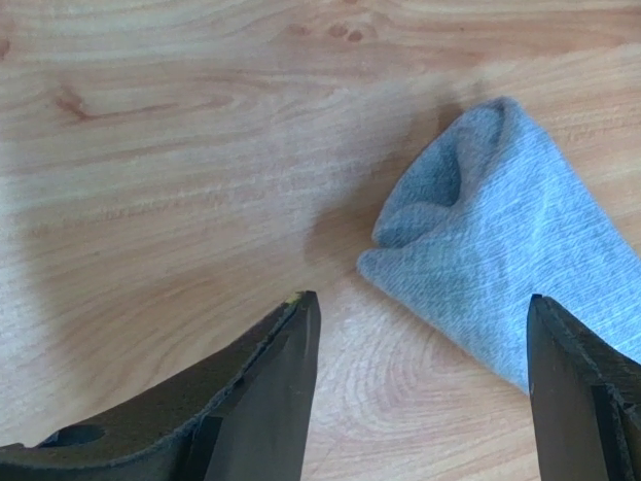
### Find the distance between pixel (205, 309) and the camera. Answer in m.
Around 0.182 m

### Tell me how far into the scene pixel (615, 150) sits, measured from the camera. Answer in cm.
Around 22.4 cm

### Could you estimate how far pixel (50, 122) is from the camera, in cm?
Around 16.8 cm

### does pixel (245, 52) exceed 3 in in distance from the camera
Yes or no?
Yes

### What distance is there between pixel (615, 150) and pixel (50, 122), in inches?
Around 6.9 in

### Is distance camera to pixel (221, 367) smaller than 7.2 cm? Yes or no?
No

